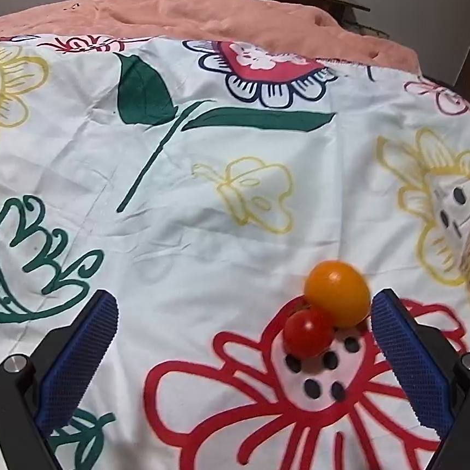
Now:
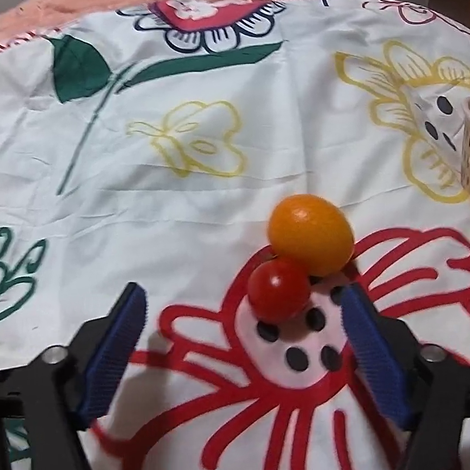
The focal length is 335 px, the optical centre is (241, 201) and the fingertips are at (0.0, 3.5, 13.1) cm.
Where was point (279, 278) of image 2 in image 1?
[311, 323]
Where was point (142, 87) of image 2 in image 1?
[206, 131]
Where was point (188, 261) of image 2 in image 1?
[237, 298]
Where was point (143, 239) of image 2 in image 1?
[203, 273]
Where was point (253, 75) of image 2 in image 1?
[306, 144]
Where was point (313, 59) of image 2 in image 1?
[359, 139]
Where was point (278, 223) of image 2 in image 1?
[315, 281]
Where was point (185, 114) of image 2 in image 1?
[247, 169]
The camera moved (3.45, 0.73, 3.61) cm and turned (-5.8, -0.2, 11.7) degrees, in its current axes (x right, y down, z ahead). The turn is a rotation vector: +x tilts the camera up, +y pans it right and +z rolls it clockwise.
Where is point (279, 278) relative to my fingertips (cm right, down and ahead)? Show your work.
Same point in image 1: (311, 323)
Lens distortion: too large to triangulate
Depth by eye ≈ 14.4 cm
Right of the camera = (x - centre x) * depth / focal length = (279 - 241) * 14.4 / 335 = 1.6 cm
Down from the camera = (y - centre y) * depth / focal length = (278 - 201) * 14.4 / 335 = 3.3 cm
From the fingertips = (right, down, depth) - fingertips = (1.6, 3.3, 14.4) - (0.0, 3.5, 13.1) = (1.6, -0.2, 1.3) cm
Would closing now pinch that exact spot? maybe
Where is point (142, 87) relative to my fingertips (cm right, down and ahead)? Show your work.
Same point in image 1: (206, 131)
Lens distortion: too large to triangulate
Depth by eye ≈ 24.5 cm
Right of the camera ≈ -7.8 cm
Down from the camera ≈ -9.0 cm
From the fingertips = (right, down, depth) - fingertips = (-7.8, -9.0, 24.5) - (0.0, 3.5, 13.1) = (-7.8, -12.5, 11.4) cm
Would closing now pinch that exact spot? no
